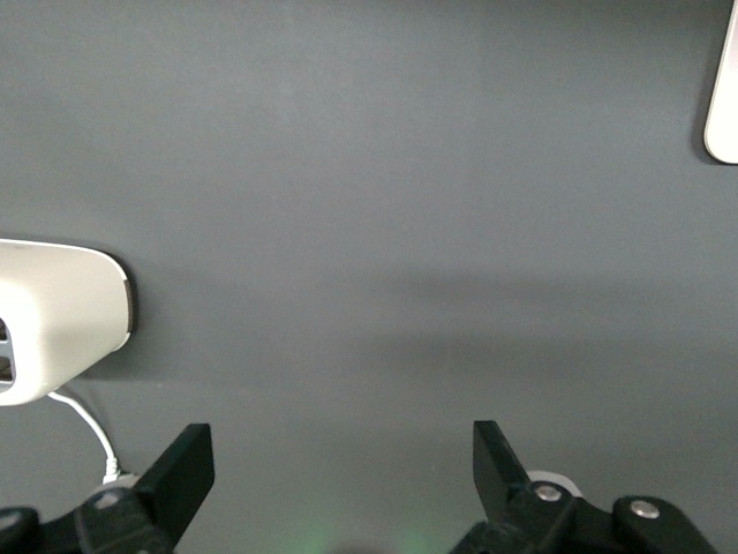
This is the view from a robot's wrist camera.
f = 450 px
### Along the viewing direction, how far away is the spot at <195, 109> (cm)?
50.0

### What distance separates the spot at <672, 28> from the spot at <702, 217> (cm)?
21.1

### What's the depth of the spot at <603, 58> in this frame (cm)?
47.6

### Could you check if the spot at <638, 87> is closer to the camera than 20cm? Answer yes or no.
No.

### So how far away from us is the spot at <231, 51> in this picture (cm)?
48.3

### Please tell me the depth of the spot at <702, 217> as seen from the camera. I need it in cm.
51.9

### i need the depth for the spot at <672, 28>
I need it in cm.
46.8

